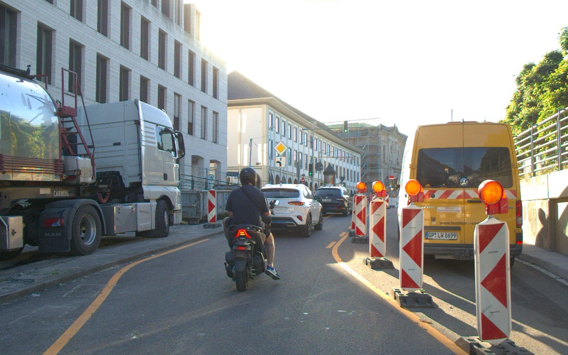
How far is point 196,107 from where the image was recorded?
41.7m

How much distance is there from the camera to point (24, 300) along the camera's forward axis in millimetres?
6706

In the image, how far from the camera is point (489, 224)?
14.6 feet

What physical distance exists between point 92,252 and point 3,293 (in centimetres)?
373

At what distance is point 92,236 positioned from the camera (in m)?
10.9

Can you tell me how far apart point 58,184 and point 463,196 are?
7857 mm

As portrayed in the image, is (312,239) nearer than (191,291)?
No

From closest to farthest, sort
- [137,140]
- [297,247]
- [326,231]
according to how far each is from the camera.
[297,247], [137,140], [326,231]

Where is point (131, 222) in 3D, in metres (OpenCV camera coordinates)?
(-3.58, 1.00, 12.34)

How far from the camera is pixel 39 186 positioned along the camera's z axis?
10.4 metres

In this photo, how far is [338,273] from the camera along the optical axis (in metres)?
9.11

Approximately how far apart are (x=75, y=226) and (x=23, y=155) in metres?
1.83

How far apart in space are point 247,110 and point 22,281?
176 feet

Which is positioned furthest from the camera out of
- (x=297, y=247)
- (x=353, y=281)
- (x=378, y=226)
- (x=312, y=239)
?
(x=312, y=239)

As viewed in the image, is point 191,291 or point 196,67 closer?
point 191,291

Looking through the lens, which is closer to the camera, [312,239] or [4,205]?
[4,205]

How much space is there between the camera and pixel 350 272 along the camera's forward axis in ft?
30.0

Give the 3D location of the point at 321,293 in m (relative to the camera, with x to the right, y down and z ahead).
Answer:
(0.52, 1.53, 7.35)

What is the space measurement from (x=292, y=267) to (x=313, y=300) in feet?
8.51

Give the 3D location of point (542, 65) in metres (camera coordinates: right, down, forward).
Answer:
(17.71, -7.27, 36.38)

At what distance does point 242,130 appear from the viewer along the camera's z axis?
198 feet

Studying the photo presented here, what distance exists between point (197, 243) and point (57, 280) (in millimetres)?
5674

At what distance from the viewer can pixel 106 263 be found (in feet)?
30.0
